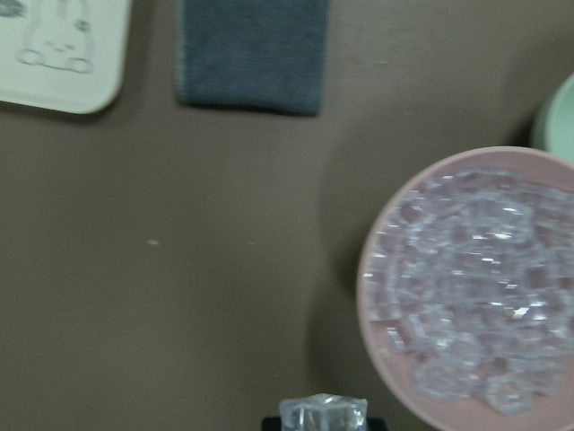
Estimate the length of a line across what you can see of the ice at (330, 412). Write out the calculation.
Actual span ≈ 2.9 cm
Edges: (280, 412), (366, 412)
Span in the image = 366 − 280 = 86 px
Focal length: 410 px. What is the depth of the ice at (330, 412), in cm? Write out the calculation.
Distance = focal length × actual span / span in the image = 410 × 2.9 / 86 = 13.8 cm
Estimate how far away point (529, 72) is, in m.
0.37
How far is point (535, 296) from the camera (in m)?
0.31
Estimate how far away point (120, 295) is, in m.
0.36
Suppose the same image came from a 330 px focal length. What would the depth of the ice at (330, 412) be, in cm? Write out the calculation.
Distance = focal length × actual span / span in the image = 330 × 2.9 / 86 = 11.1 cm
